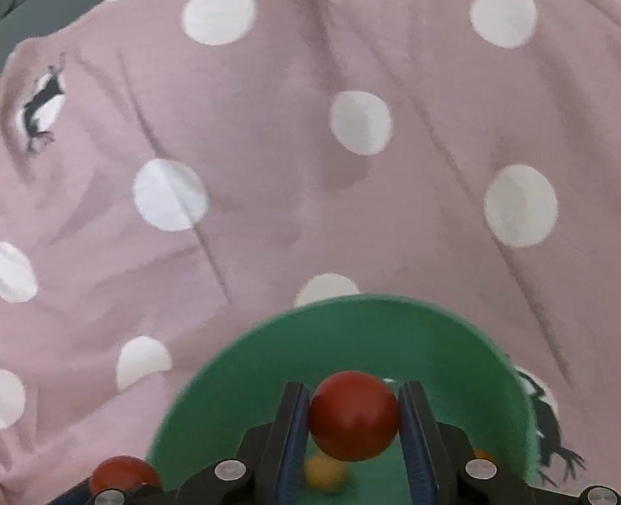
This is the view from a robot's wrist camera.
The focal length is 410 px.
Q: the depth at the small yellowish fruit at [327, 471]? Report lengths in cm.
A: 21.7 cm
Q: How long would a straight line from the spot at [192, 208] to the spot at [175, 403] be? Report lengths in cm.
A: 19.0 cm
Q: I need the actual distance from the small yellowish fruit at [327, 471] to the spot at [282, 32], not the on-screen one. Report lengths in cm.
A: 36.0 cm
Q: Distance, the spot at [173, 350] to the spot at [581, 276]? Report lengths in cm.
A: 37.9 cm
Q: Say which is more distant from the camera: the spot at [282, 32] or the spot at [175, 403].
A: the spot at [282, 32]
